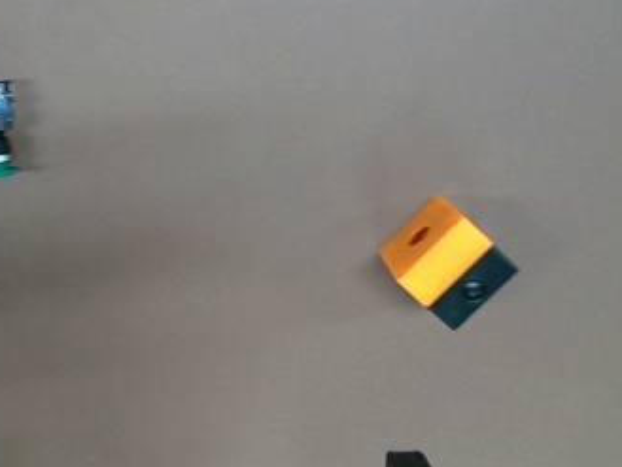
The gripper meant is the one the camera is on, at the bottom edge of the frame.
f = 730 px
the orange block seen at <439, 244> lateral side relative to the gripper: Right.
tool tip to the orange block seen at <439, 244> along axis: 16 inches.
